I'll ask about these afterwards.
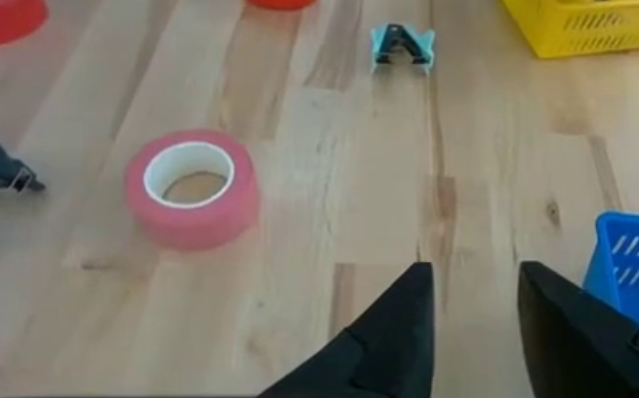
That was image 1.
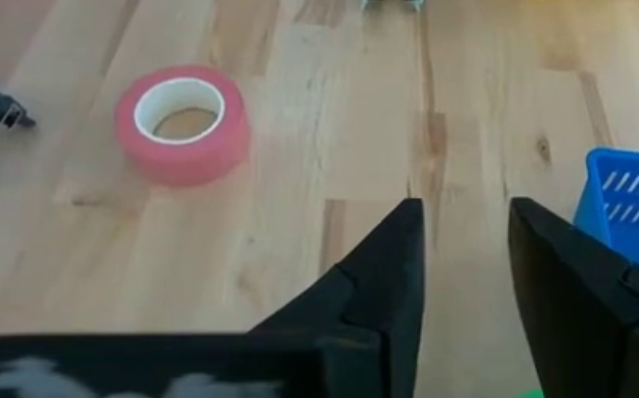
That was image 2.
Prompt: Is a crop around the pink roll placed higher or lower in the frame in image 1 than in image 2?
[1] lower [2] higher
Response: 1

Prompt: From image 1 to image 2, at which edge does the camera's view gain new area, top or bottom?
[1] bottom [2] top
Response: 1

